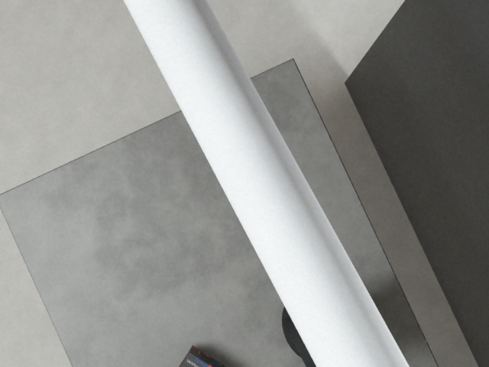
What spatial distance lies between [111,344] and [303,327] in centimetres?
62.0

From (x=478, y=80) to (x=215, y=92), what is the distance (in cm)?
51.9

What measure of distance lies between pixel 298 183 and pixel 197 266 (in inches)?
22.04

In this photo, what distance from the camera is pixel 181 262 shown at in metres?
1.360

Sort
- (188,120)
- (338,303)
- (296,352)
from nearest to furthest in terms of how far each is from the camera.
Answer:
(338,303)
(188,120)
(296,352)

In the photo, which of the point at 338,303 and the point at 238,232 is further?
the point at 238,232

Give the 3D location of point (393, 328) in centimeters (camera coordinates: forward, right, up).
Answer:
(135.5, 23.3, -22.7)

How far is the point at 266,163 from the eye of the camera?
825mm

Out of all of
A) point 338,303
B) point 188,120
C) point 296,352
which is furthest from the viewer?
point 296,352

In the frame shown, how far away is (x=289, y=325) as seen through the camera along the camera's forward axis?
117.6 centimetres

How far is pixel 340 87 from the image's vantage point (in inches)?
88.46

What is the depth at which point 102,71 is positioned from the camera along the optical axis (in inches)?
88.58

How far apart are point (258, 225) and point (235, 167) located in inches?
2.34

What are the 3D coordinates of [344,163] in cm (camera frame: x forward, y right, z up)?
(223.9, 26.0, 5.2)

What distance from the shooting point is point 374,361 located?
778 mm

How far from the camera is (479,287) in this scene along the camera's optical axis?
1.796m

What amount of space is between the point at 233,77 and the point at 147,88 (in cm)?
142.5

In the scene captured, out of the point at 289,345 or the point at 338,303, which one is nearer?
the point at 338,303

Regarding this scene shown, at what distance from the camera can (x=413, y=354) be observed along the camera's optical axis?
1354 mm

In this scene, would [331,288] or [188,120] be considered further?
[188,120]

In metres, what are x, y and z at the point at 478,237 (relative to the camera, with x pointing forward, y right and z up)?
(1.615, 0.437, -0.100)

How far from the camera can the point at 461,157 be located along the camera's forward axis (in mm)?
1478

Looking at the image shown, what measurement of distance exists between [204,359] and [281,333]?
0.134 m
